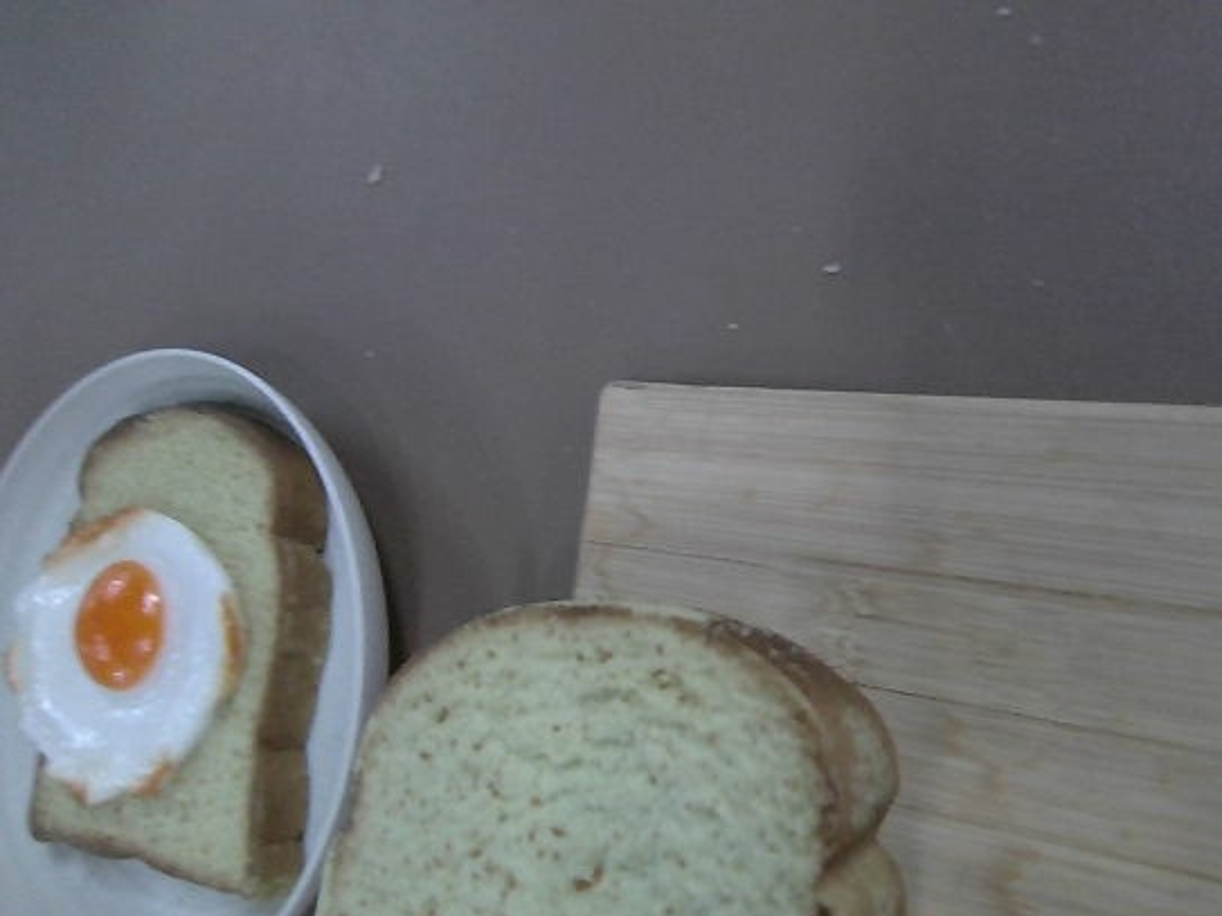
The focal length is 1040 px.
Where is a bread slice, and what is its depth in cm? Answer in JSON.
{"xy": [608, 865], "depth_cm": 14.4}
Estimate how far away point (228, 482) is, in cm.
31.4
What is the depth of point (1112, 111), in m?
0.23
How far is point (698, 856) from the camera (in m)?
0.14
